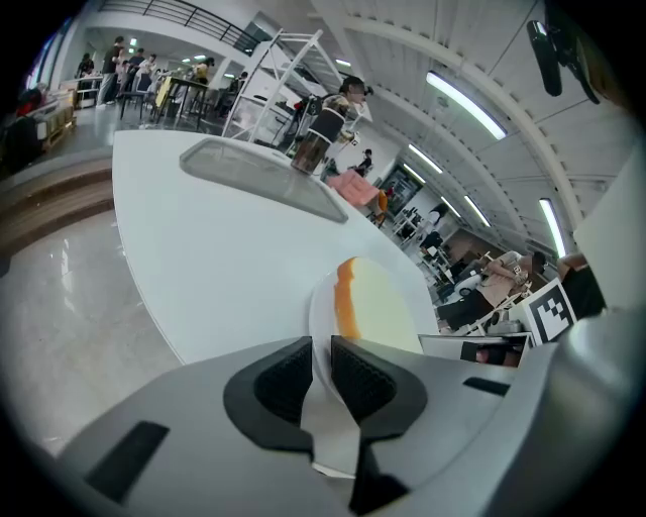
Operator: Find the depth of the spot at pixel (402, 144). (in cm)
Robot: 395.3 centimetres
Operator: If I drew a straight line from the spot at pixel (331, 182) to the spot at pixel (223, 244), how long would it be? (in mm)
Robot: 2254 millimetres
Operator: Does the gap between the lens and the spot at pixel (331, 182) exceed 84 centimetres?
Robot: yes
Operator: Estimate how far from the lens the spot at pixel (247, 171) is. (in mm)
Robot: 258 millimetres
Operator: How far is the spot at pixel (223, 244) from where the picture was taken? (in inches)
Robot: 5.2 inches
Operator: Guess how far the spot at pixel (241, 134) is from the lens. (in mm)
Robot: 1370 millimetres
